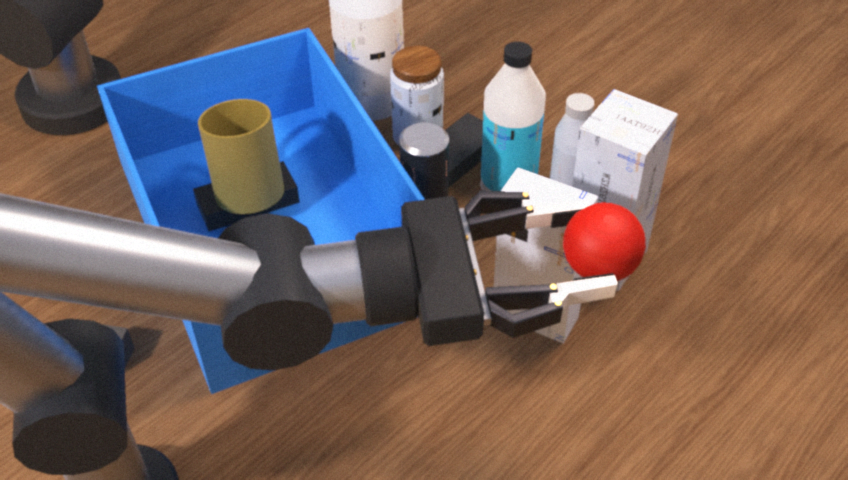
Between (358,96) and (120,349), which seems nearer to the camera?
(120,349)

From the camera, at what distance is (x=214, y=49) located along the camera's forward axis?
1.400 meters

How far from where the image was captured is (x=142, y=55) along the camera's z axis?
1392mm

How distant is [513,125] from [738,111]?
0.371 meters

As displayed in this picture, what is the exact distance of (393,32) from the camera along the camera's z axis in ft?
3.972

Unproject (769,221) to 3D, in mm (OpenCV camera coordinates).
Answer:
(400, -21, 1162)

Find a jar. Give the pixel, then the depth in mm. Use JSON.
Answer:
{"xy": [416, 88], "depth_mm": 1172}

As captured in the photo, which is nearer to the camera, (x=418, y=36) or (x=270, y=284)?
(x=270, y=284)

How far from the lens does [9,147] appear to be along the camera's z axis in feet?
4.146

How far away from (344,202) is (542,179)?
313 mm

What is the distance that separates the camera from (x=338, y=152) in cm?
124.7

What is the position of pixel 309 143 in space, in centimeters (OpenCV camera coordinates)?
(-14.4, -12.1, 125.9)

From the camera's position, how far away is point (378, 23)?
1.187m

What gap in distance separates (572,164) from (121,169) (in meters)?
0.549

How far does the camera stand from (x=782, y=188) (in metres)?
1.199

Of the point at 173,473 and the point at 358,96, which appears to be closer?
the point at 173,473

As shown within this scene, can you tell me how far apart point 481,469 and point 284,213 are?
1.317 feet

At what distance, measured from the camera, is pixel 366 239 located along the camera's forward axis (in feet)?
2.509
